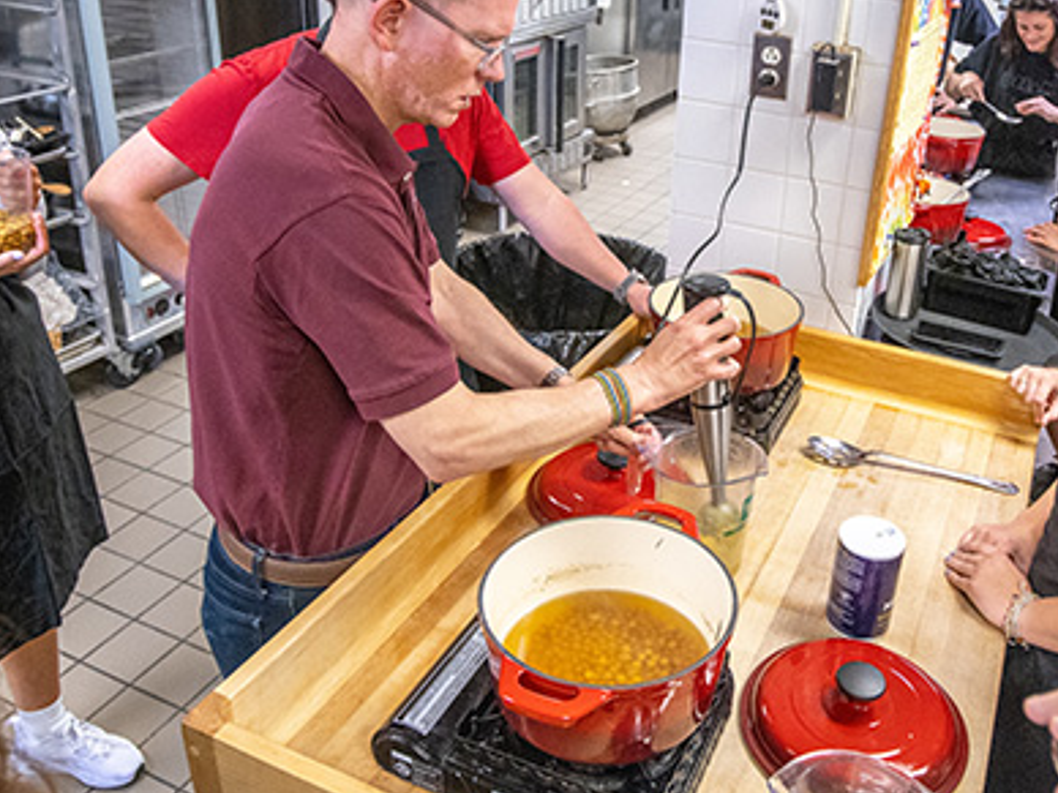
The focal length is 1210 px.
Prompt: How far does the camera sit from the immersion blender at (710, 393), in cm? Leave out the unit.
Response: 147.6

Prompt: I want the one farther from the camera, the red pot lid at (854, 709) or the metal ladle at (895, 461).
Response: metal ladle

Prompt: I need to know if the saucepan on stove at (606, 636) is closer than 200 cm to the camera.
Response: yes

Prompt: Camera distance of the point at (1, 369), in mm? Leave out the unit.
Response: 1802

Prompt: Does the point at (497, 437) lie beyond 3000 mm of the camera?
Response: no

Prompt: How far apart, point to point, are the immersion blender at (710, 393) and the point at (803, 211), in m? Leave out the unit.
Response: 0.951

